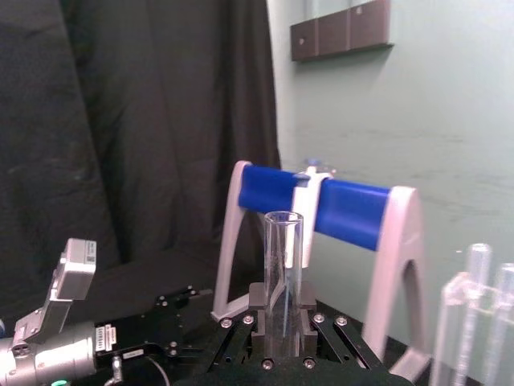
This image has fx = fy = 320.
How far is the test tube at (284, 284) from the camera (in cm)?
14.7
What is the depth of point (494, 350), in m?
0.30
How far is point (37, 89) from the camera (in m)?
0.59
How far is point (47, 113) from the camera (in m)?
0.61
